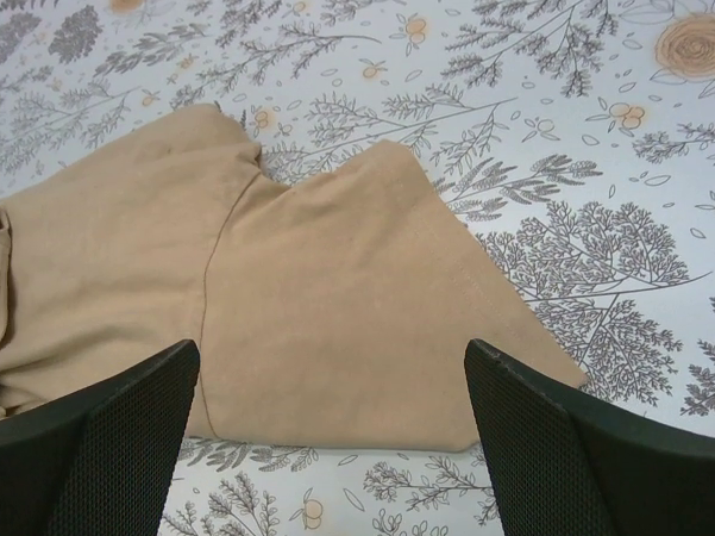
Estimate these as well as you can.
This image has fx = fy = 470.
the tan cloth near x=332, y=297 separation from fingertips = 11.4 centimetres
